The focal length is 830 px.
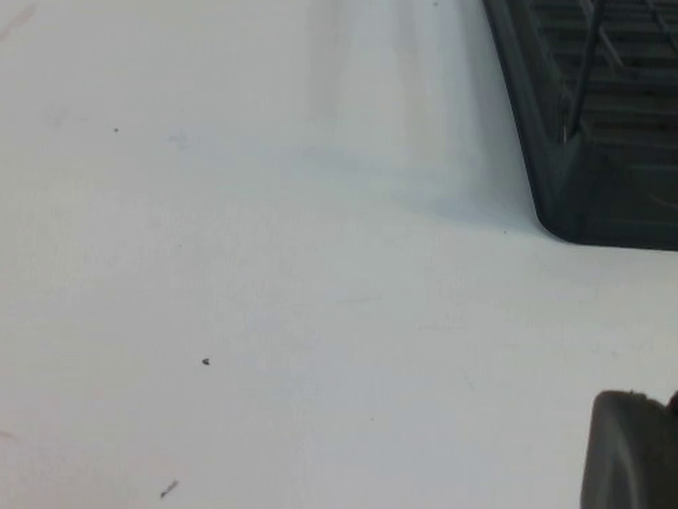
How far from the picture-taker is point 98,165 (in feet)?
1.32

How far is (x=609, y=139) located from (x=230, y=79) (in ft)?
0.67

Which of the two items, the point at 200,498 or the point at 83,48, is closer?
the point at 200,498

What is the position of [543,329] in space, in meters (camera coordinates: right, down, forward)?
(0.080, 0.029, 0.323)

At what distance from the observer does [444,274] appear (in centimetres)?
34.7

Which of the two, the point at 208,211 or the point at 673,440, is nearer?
the point at 673,440

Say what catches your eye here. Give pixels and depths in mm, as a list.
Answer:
- rack (636, 143): 372 mm

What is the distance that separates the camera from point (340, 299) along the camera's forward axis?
1.101 ft

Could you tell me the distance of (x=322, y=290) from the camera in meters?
0.34

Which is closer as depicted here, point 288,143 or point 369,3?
point 288,143

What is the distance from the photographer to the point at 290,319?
12.89 inches

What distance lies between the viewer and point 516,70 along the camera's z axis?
0.45 metres

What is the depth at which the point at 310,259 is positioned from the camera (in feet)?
1.16

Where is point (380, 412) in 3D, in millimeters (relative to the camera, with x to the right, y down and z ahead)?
(15, 56, 294)

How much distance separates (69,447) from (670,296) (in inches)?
9.28

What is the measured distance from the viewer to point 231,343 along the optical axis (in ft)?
1.04

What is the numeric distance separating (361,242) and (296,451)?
11.0cm

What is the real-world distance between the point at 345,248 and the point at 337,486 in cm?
11.8
